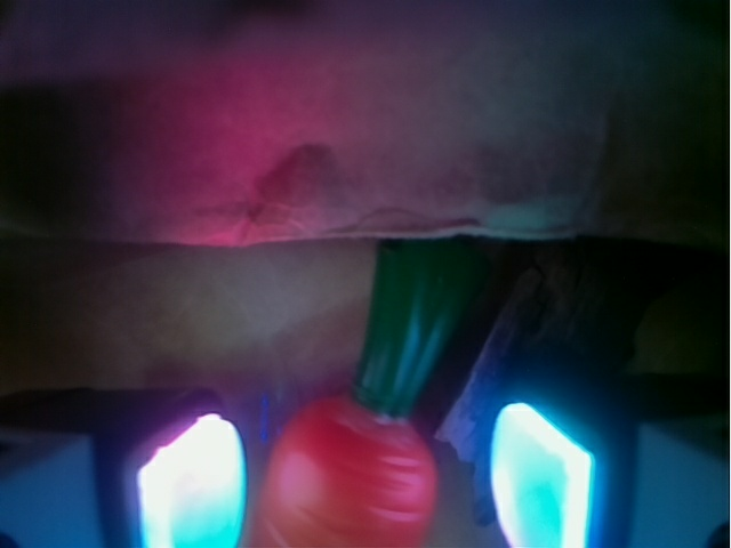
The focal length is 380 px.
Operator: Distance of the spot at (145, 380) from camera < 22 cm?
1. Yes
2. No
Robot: 1.
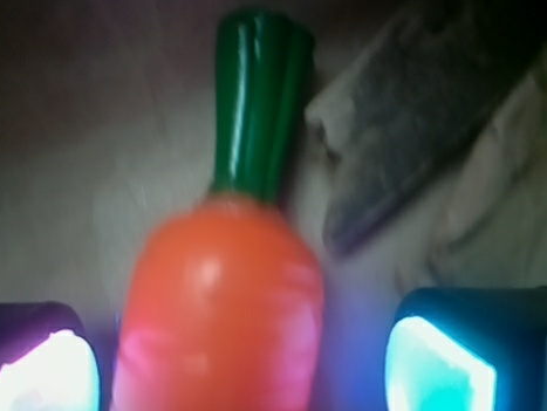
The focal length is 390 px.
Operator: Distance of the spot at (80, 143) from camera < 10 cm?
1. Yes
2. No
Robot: 1.
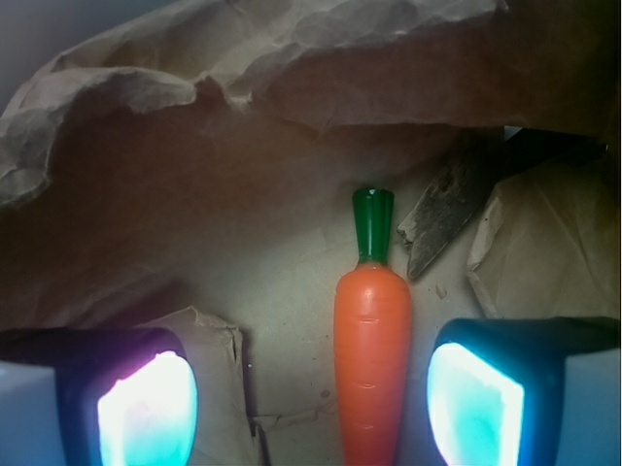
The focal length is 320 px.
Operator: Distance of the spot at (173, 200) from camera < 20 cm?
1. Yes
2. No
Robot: 1.
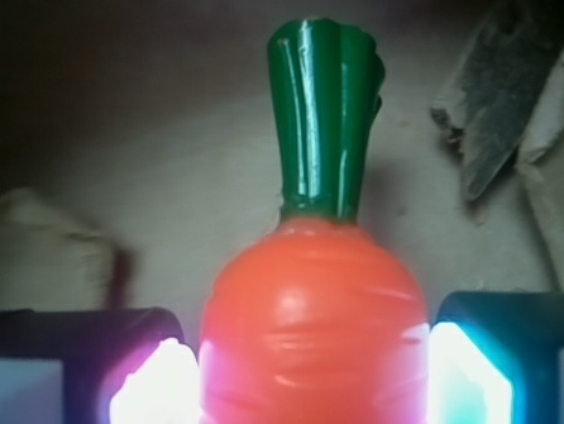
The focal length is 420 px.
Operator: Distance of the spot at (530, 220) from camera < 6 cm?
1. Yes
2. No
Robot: 2.
